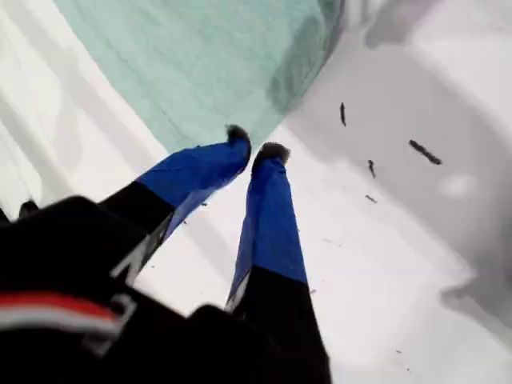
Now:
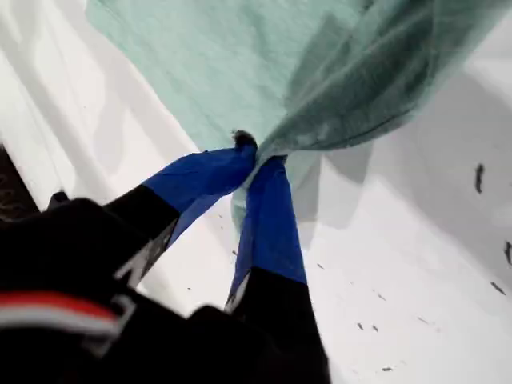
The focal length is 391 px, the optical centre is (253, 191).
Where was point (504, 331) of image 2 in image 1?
[392, 226]
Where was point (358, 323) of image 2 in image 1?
hidden
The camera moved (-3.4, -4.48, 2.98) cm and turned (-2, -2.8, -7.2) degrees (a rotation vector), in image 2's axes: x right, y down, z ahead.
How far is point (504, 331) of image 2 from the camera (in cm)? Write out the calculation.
In image 1: (392, 226)
Lens distortion: small
With the camera's turn undone = (392, 226) rotated by (2, 2.8, 7.2) degrees = (409, 231)
Disparity in y = 231 - 331 = -100 px
Pixels from centre = 231 - 191 = 40 px
Depth = (focal length * move down - pixels from centre * move ahead) / disparity = (391 * (-4.48) - 40 * 2.98) / (-100) = (-1751.68 - 119.2) / (-100) = -1870.88 / (-100) = 18.7 cm
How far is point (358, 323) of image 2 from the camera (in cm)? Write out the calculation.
In image 1: hidden, so can't triangulate
Estimated depth ≈ 25.2 cm
